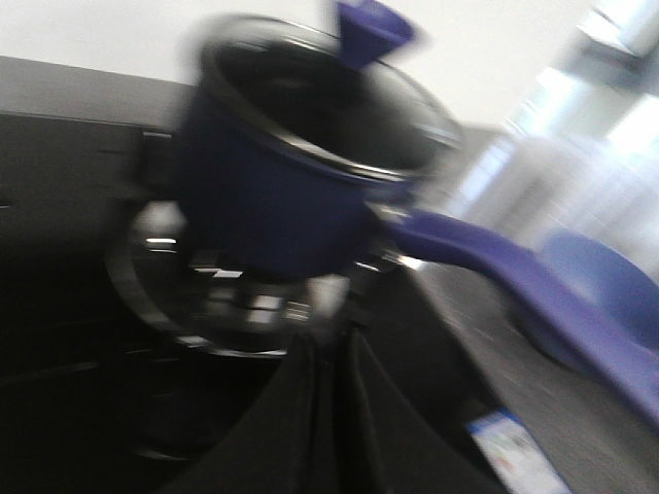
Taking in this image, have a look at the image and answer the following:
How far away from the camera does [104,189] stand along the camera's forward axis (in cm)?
38.3

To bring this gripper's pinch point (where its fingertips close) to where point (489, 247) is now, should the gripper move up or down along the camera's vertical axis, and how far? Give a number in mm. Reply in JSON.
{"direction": "up", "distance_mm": 23}

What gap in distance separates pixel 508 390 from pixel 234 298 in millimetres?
221

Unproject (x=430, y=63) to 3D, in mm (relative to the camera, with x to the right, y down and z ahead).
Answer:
(136, -221, 691)

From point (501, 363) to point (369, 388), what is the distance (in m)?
0.357

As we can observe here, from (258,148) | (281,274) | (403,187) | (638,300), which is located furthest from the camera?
(638,300)

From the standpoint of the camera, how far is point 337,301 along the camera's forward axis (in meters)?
0.367

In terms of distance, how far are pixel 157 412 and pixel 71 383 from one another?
4.7 cm

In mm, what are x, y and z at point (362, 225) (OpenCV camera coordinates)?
(17, 0, 269)

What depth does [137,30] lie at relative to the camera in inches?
19.42

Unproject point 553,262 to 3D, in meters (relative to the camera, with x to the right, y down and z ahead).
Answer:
(0.218, 0.036, 0.498)

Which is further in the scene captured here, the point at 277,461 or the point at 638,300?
the point at 638,300

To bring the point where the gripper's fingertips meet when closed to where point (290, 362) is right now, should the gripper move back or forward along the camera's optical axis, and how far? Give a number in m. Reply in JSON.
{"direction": "back", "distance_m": 0.021}

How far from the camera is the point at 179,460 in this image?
260mm

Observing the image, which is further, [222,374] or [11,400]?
[222,374]

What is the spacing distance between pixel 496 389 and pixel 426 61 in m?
0.456

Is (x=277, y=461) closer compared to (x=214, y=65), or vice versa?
(x=277, y=461)

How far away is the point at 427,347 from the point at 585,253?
21.9 cm

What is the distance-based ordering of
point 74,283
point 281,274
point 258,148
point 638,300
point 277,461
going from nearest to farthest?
point 277,461
point 258,148
point 281,274
point 74,283
point 638,300

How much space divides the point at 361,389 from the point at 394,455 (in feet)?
0.060

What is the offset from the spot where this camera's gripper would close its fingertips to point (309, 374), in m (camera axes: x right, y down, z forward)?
(-0.003, -0.007, -0.025)

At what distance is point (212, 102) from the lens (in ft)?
0.786

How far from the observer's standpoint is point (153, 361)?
0.965 ft

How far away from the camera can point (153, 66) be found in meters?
0.524

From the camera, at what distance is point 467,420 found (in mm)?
351

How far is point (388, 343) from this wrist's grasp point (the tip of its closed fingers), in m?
0.269

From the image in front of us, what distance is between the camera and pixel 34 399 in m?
0.256
